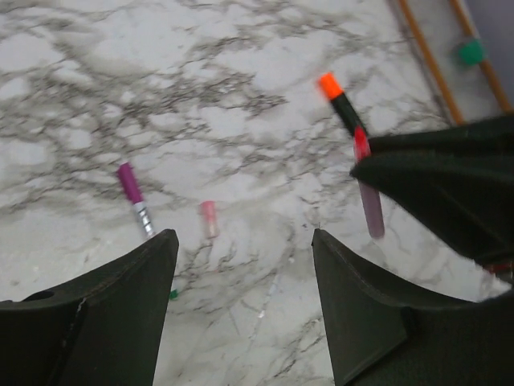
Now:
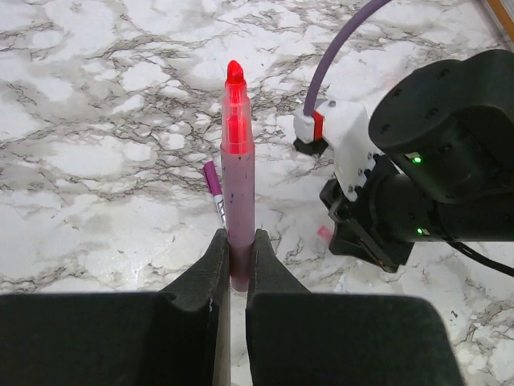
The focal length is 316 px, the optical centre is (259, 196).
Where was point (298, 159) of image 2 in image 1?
[226, 156]
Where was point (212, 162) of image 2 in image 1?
[128, 163]
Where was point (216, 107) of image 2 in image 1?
[128, 96]
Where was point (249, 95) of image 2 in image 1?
[167, 82]
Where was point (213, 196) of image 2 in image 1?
[132, 204]
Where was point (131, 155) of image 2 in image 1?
[18, 158]
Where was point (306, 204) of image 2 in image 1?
[236, 205]
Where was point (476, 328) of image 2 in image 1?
hidden
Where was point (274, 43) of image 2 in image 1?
[192, 22]
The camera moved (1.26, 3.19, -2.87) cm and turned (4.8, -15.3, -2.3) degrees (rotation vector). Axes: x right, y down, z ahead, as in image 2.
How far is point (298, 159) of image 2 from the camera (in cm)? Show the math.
Same point in image 1: (226, 156)
Lens distortion: small
Without the rotation = (226, 156) rotated by (-4.8, 15.3, 2.3) degrees = (312, 183)
Disparity in y = 183 − 159 = 24 px
Pixels from centre = 183 − 196 = -13 px
Depth = (focal length × move down − pixels from centre × move ahead) ÷ disparity = (316 × 3.19 − (-13) × (-2.87)) ÷ 24 = (1008.04 − 37.31) ÷ 24 = 970.73 ÷ 24 = 40.4 cm
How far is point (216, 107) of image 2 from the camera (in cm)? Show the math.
Same point in image 1: (128, 96)
Lens distortion: small
Without the rotation = (128, 96) rotated by (-4.8, 15.3, 2.3) degrees = (224, 127)
Disparity in y = 127 − 107 = 20 px
Pixels from centre = 127 − 196 = -69 px
Depth = (focal length × move down − pixels from centre × move ahead) ÷ disparity = (316 × 3.19 − (-69) × (-2.87)) ÷ 20 = (1008.04 − 198.03) ÷ 20 = 810.01 ÷ 20 = 40.5 cm
